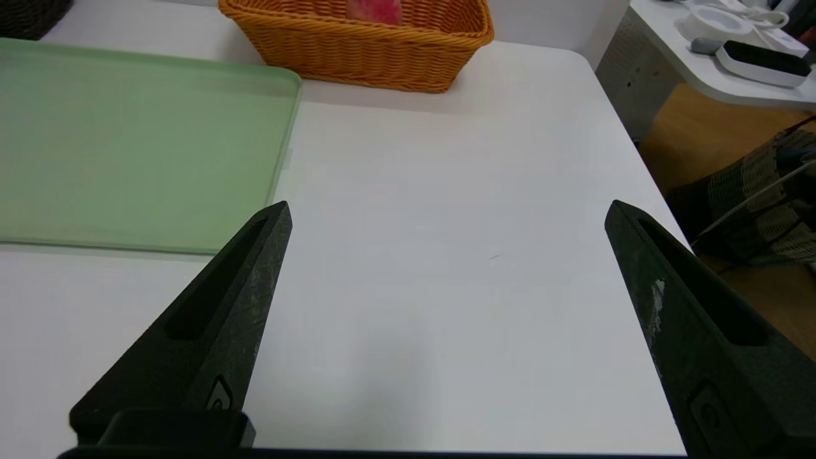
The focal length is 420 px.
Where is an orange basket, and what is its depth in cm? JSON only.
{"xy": [364, 51], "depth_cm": 45.4}
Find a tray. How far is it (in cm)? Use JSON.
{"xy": [127, 141], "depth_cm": 39.3}
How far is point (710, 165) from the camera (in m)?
1.735
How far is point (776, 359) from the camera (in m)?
0.068
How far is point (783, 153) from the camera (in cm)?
115.8
